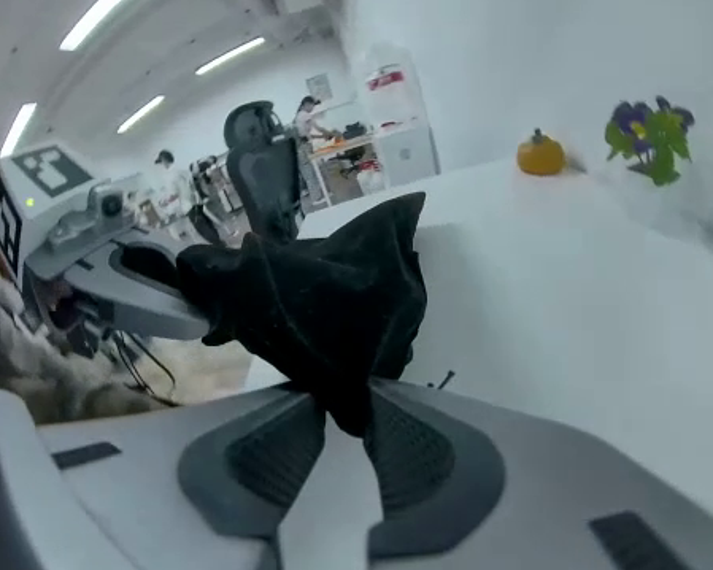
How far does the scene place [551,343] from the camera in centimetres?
15.8

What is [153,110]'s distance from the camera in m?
3.066

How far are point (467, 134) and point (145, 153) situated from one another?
235.75 inches

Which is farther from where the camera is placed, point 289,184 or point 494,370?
point 289,184

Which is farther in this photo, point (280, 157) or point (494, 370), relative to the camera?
point (280, 157)

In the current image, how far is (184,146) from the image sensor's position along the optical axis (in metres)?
3.688

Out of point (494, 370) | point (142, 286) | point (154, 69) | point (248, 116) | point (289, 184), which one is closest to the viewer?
point (142, 286)

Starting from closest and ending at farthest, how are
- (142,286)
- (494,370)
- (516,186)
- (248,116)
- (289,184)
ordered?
1. (142,286)
2. (494,370)
3. (516,186)
4. (248,116)
5. (289,184)

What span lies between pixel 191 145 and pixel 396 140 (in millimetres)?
4807

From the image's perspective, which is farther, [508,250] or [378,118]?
[378,118]

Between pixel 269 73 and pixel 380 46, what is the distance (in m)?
4.127

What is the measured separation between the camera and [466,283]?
240 millimetres

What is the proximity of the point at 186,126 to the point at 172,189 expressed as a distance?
186.5cm

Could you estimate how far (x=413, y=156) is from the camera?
1195 mm

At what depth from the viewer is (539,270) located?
0.217m

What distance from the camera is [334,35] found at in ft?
10.335

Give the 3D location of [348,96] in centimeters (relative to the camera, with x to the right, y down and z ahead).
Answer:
(-12.1, -374.1, 390.5)

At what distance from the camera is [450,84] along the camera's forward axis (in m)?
0.715

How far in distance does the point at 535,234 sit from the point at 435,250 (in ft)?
0.436

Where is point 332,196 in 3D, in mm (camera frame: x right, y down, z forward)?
(-369, -1393, 3569)

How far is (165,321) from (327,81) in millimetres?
5370

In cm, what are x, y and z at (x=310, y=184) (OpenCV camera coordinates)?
(-67.7, -147.3, 329.3)

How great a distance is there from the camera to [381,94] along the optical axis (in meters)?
1.059
